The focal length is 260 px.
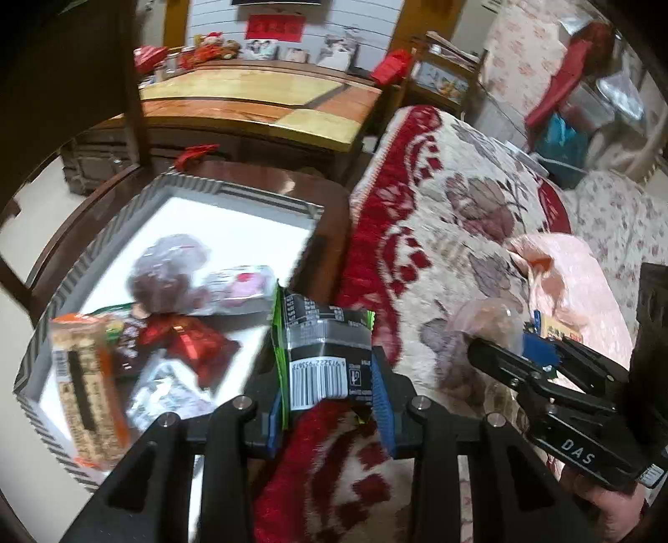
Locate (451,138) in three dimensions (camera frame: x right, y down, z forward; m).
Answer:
(0.251, -0.310, 0.422)

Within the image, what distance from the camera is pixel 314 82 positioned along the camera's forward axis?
754 millimetres

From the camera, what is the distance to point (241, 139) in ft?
1.56

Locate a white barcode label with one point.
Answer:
(319, 384)

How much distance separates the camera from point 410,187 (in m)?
0.42

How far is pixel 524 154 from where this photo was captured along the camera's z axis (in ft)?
1.80

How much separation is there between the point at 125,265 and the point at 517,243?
0.62 metres

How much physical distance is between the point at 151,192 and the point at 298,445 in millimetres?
326

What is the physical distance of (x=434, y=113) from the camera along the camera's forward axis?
0.46 meters

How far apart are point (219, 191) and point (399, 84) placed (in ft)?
4.65

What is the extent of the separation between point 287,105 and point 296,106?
0.88 inches

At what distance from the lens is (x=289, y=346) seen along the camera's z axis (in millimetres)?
98

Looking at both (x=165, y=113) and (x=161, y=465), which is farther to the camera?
(x=165, y=113)

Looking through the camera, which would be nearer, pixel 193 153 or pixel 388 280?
pixel 388 280

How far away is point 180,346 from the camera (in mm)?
161

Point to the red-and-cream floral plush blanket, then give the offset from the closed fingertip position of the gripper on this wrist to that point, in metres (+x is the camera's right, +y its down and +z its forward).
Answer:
(451,234), offset (0.189, -0.119, 0.232)

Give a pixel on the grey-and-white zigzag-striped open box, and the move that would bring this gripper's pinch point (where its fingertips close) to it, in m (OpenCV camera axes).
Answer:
(234, 192), offset (-0.109, -0.144, 0.134)

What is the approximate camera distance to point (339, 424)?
193mm

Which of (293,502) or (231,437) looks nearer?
(231,437)

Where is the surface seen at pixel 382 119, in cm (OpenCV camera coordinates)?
(28.7, -93.6, 117.8)
